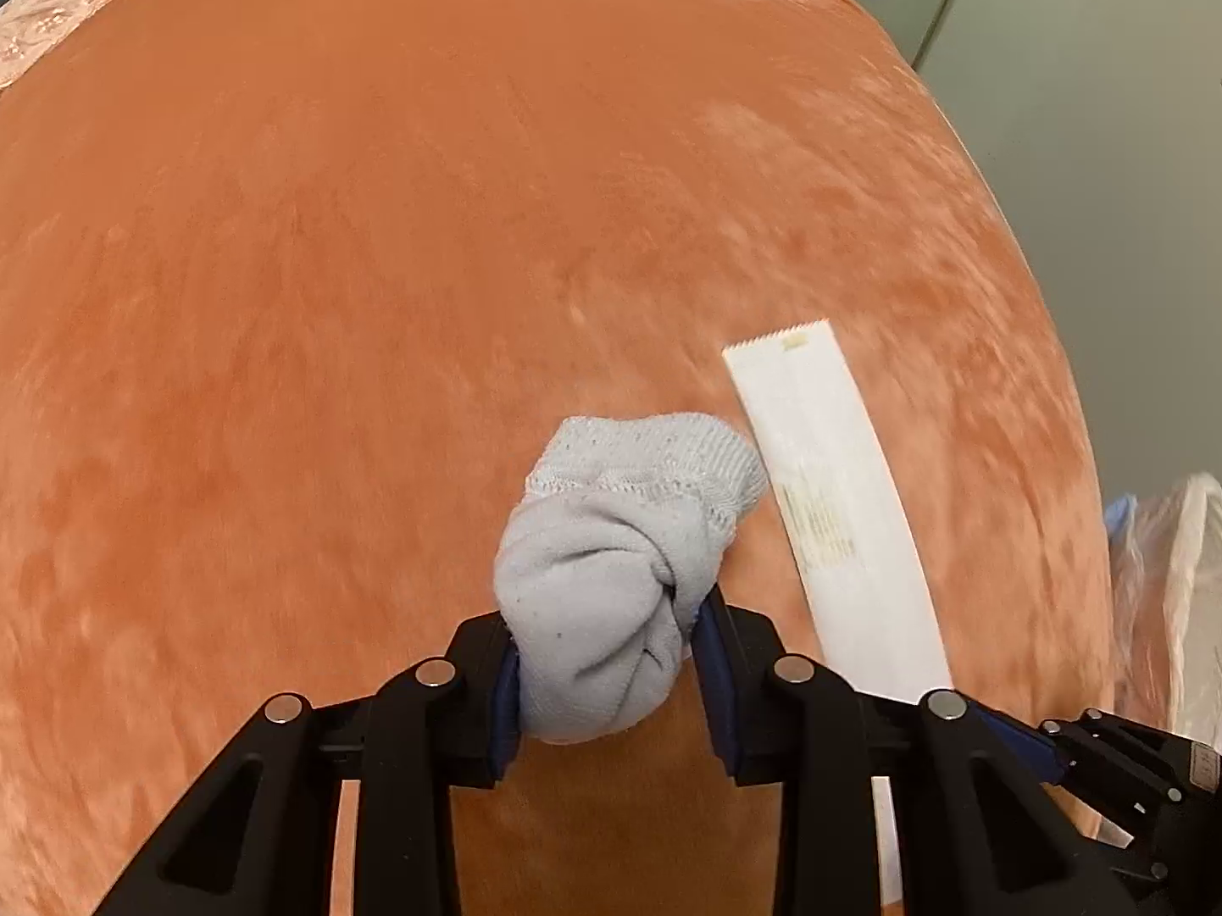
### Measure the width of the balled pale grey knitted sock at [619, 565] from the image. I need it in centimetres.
Something like 4.2 centimetres.

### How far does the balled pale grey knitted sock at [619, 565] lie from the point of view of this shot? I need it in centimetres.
The depth is 9.3 centimetres.

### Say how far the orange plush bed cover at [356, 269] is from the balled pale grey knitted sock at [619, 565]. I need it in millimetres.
Just about 157 millimetres.

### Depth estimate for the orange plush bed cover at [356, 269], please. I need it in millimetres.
It's roughly 176 millimetres from the lens.

